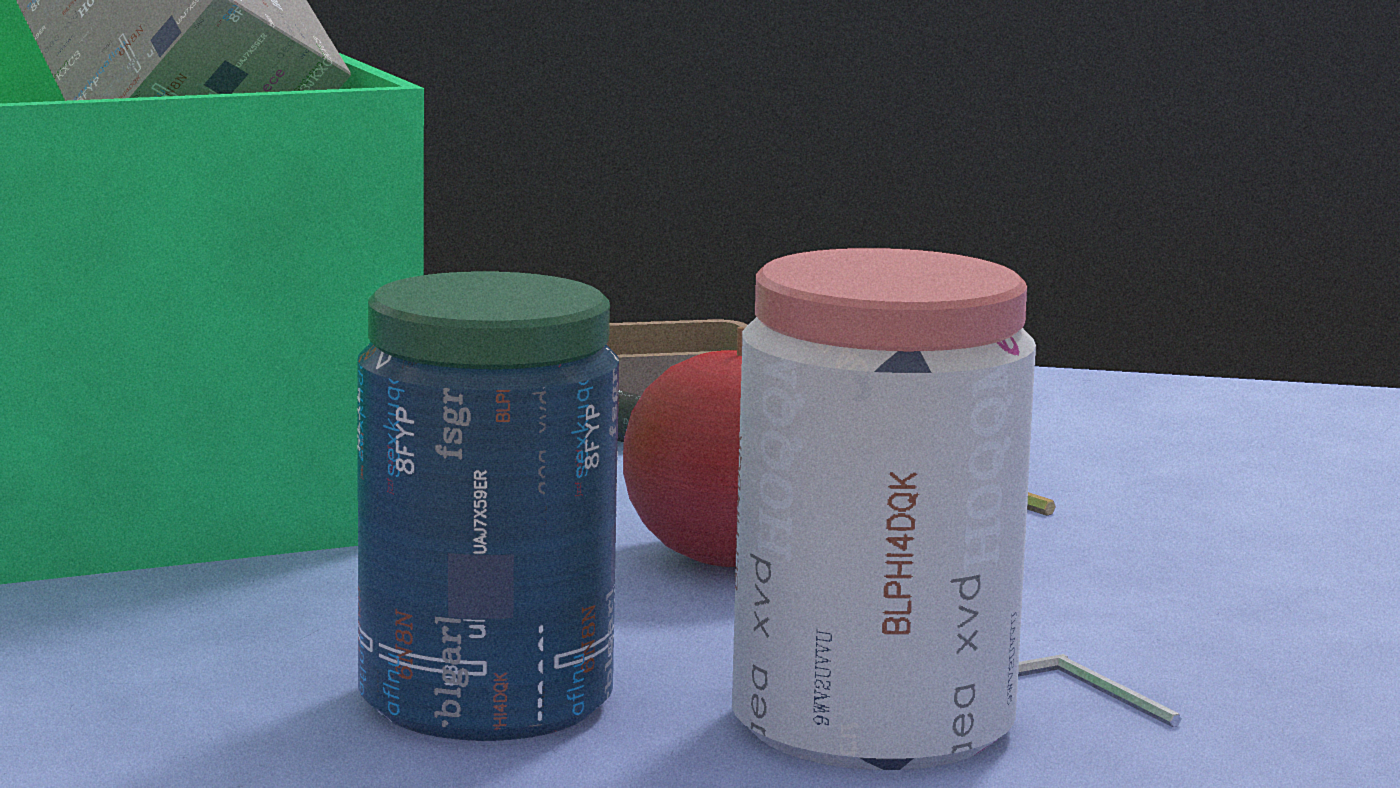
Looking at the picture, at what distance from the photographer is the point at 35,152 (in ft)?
3.438

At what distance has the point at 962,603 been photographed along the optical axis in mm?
912

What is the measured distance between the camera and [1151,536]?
1.172m

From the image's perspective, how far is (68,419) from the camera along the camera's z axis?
1.075 m

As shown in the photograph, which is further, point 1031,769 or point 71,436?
point 71,436

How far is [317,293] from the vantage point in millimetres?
1104

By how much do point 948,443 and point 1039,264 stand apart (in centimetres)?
71.1

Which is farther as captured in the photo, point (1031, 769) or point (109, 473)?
point (109, 473)

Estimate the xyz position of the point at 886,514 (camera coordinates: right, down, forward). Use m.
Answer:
(0.055, 0.035, 0.899)

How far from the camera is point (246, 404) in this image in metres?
1.102

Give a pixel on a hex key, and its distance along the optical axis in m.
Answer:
(1100, 685), 0.997 m

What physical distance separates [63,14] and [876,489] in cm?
41.8

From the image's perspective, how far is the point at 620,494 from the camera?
1.210 meters

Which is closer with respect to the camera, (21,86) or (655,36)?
(21,86)

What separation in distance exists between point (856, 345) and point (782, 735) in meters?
0.125

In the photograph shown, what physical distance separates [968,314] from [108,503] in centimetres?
35.5

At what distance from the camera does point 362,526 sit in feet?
3.097

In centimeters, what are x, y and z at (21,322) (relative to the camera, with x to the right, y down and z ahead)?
(-23.6, -2.5, 106.0)
